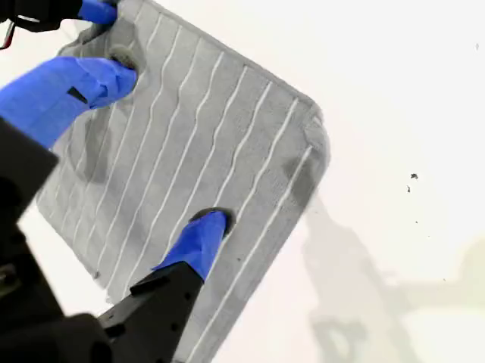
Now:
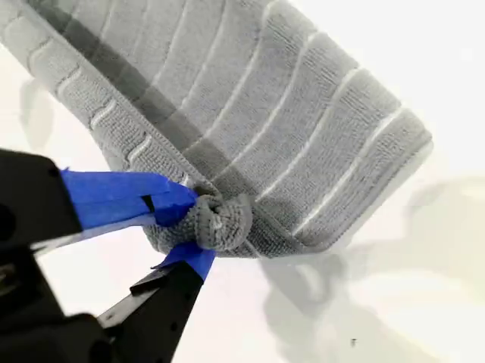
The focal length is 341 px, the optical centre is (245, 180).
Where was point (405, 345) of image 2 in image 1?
out of view
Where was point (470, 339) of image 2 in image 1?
out of view
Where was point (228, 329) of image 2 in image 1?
out of view
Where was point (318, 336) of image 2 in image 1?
out of view
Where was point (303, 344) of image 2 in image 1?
out of view
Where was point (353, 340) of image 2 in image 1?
out of view
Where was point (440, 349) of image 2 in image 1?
out of view
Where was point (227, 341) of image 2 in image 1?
out of view
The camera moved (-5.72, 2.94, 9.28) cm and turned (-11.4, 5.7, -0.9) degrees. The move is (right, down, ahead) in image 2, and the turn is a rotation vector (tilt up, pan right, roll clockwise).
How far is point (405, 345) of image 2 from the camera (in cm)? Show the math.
Match in image 1: out of view, so can't triangulate
Depth by eye ~ 18.0 cm
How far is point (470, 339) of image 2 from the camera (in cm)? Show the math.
Match in image 1: out of view, so can't triangulate
Depth by eye ~ 16.7 cm
